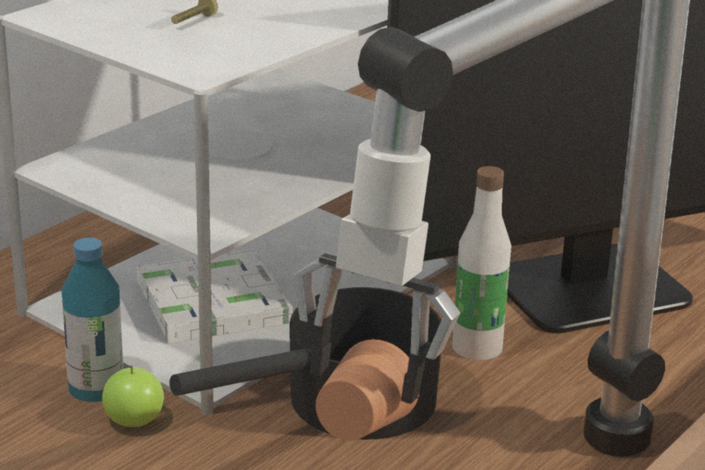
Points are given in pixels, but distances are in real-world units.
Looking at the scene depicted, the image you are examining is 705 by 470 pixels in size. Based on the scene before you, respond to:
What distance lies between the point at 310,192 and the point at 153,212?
18.2 cm

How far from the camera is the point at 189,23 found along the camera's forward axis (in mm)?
1688

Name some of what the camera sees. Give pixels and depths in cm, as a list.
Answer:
- bolt (196,10): 168.5 cm

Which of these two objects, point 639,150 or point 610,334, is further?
point 610,334

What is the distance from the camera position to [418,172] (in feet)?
4.258

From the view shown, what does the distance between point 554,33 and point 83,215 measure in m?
0.726

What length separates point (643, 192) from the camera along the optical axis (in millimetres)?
1501

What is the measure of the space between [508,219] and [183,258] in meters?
0.435

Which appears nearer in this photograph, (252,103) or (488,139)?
(488,139)

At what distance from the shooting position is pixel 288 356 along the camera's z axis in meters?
1.611

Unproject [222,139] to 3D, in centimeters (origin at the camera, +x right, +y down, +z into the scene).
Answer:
(-15.9, -11.6, 185.9)

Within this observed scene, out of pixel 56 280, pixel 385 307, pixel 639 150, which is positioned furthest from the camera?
pixel 56 280

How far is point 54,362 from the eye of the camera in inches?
69.71

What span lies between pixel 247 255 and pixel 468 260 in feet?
1.106

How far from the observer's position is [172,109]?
1.950m

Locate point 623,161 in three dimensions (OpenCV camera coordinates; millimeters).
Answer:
(334, -90, 1880)

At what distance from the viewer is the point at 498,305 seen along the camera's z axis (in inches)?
69.79

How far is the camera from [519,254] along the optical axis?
2.037 m
